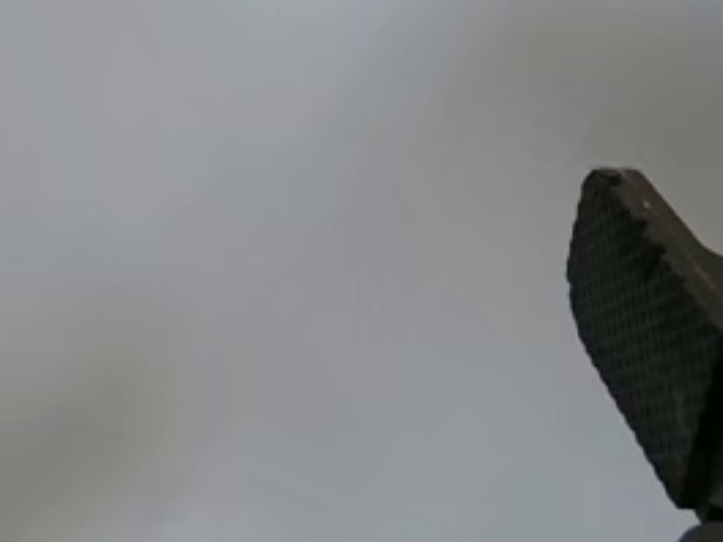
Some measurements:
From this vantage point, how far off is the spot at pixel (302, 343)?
about 38.7 cm
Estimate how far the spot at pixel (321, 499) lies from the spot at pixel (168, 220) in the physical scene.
about 9.9 cm
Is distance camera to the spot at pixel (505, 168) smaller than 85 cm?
yes
